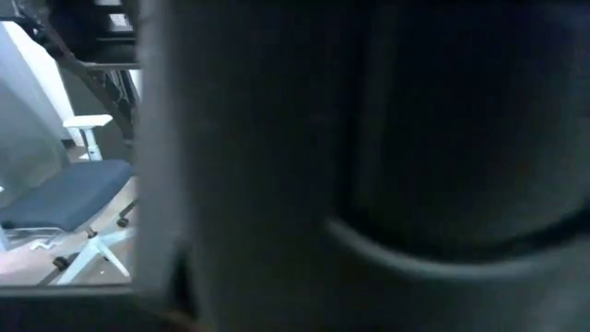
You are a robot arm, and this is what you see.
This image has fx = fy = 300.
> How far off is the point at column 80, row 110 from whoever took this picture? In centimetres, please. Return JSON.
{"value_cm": 171.2}
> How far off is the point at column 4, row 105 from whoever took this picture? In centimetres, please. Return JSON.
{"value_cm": 145.4}
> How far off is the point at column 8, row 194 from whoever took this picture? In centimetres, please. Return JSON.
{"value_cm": 144.2}
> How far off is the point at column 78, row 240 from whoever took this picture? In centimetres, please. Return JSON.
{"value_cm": 186.6}
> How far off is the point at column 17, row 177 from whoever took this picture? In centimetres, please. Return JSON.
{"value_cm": 148.0}
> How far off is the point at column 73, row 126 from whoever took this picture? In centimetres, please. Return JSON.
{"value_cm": 172.1}
